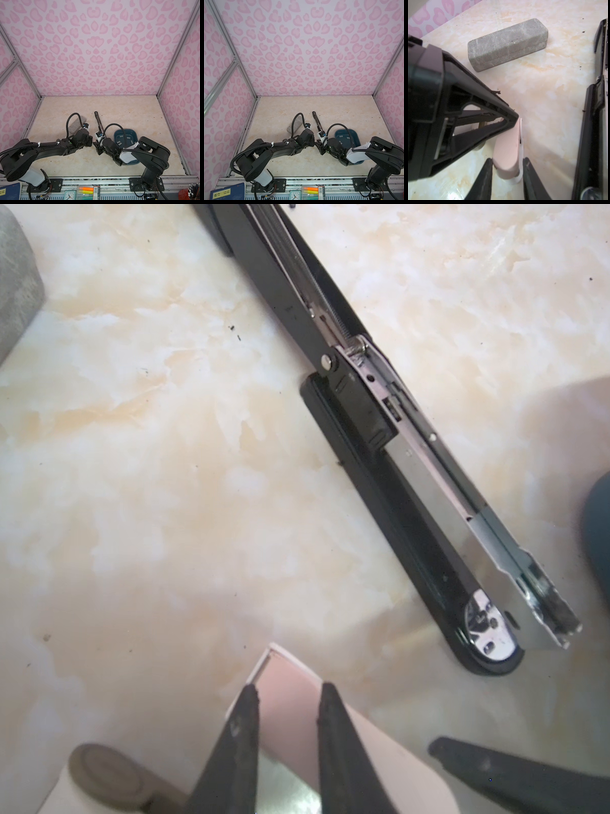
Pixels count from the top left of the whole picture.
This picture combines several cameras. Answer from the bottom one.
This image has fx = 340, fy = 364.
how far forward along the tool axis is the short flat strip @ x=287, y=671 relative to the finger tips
1.7 centimetres
